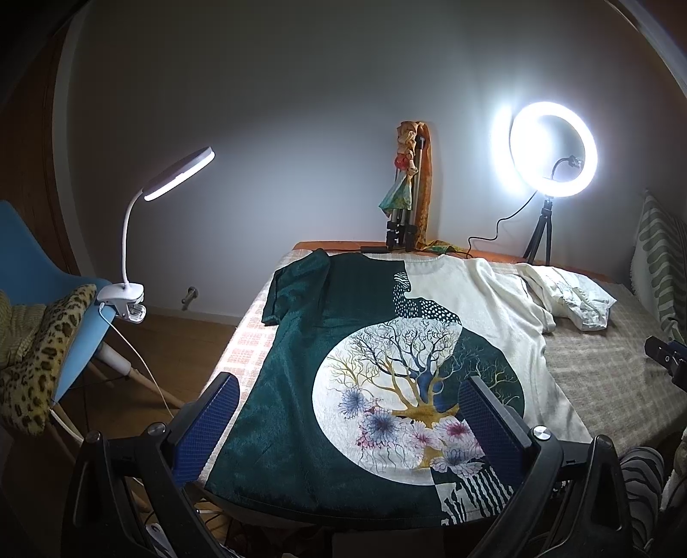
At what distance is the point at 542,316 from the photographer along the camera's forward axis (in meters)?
0.40

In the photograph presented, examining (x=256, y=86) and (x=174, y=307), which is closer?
(x=256, y=86)

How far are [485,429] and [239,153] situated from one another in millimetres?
789

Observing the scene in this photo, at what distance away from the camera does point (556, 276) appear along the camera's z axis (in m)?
0.47

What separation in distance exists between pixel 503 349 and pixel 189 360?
36.51 inches

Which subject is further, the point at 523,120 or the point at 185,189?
the point at 185,189

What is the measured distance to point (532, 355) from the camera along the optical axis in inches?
13.21

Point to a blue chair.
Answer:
(39,275)

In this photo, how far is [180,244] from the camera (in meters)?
0.80

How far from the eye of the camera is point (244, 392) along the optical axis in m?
0.32

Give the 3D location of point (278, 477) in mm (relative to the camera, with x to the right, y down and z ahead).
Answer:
(-71, 189, 224)

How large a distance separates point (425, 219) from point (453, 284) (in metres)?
0.20

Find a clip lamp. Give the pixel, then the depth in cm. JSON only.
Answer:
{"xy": [172, 180], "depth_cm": 21.5}

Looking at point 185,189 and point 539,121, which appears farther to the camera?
point 185,189

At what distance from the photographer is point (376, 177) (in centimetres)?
62.6

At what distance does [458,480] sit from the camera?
20.7cm

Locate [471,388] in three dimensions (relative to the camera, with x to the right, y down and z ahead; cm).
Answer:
(5.2, 3.8, 9.6)

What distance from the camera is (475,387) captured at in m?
0.09

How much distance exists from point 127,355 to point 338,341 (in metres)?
0.97
